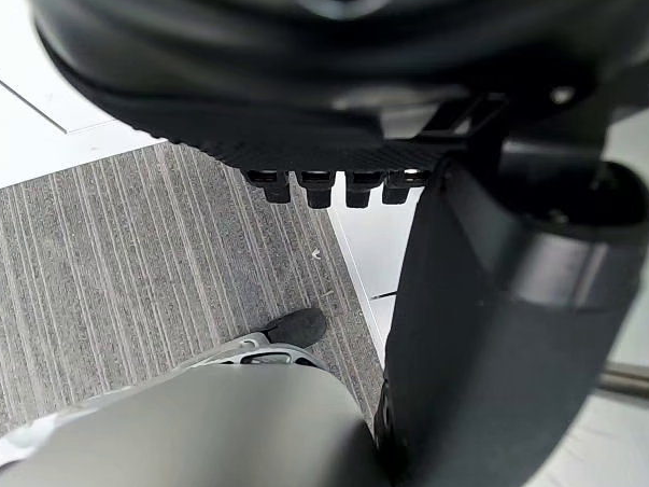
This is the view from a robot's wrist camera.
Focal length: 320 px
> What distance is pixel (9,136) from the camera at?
21.0 inches
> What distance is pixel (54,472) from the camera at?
2.5 inches
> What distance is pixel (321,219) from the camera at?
24.3 inches
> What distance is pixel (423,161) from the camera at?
2.7 inches
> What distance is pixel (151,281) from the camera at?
23.0 inches
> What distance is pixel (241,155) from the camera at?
2.9 inches
